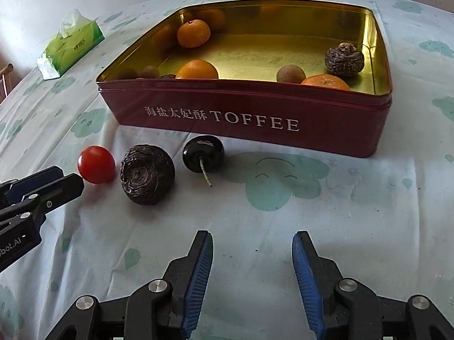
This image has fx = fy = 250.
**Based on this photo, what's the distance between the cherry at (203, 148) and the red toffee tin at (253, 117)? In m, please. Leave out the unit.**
0.038

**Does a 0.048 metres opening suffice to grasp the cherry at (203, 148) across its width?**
yep

